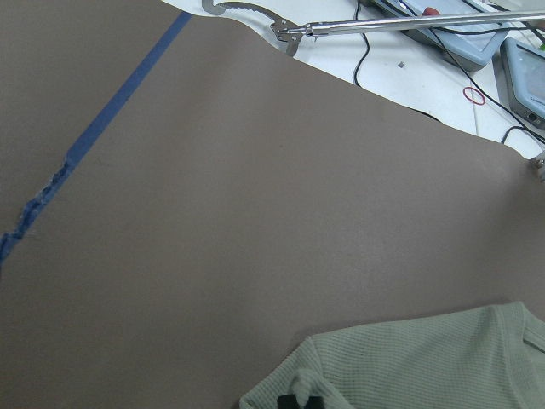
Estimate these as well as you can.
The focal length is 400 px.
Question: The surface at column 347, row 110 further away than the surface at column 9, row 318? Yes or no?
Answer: yes

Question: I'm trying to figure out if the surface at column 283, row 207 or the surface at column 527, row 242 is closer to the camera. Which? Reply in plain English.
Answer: Between the surface at column 283, row 207 and the surface at column 527, row 242, the lens is nearest to the surface at column 283, row 207.

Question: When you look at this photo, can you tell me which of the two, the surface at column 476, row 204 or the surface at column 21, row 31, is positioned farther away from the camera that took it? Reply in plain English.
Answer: Comparing the surface at column 21, row 31 and the surface at column 476, row 204, the more distant object is the surface at column 476, row 204.

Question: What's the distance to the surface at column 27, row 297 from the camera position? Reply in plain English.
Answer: The camera sees the surface at column 27, row 297 at a depth of 19.5 centimeters.

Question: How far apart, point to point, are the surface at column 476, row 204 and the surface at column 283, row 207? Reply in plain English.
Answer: The surface at column 283, row 207 lies at a distance from the surface at column 476, row 204 of about 18.0 centimeters.

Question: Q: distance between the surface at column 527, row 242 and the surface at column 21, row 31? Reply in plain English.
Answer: The Euclidean distance from the surface at column 527, row 242 to the surface at column 21, row 31 measures 43.3 centimeters.

